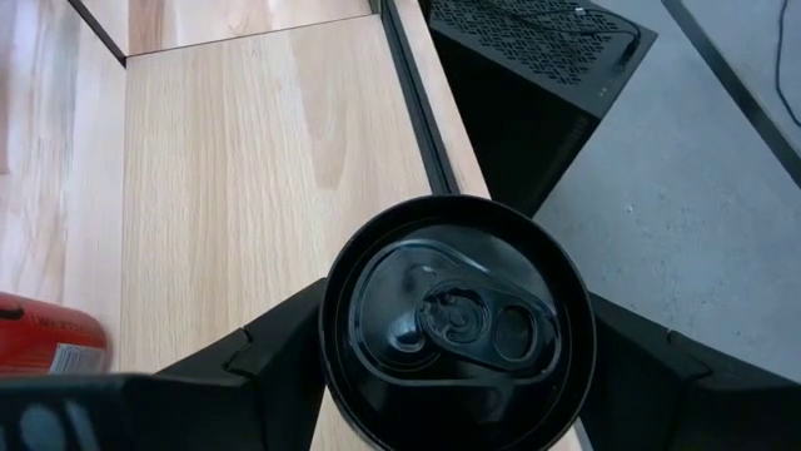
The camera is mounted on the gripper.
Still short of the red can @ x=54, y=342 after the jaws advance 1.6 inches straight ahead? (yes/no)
Yes.
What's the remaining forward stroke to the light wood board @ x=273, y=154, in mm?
175 millimetres.
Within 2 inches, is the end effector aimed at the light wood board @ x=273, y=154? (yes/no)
No.
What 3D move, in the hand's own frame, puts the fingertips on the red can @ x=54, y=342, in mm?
201 millimetres left, 79 millimetres down, 86 millimetres forward.
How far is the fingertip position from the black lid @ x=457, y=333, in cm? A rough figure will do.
4 centimetres.
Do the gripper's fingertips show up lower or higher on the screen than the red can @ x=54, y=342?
Higher.
